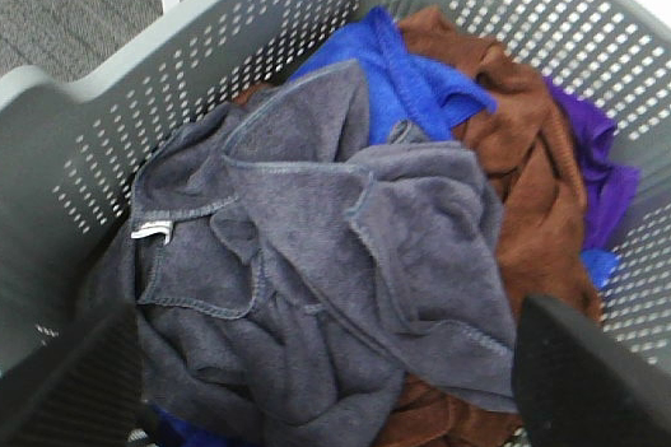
[INFO] the cloth near x=414, y=88 lateral displacement (meters; use signs: + is right): 0.060
[INFO] the cloth near x=414, y=88 distance along gripper axis (meters): 0.286
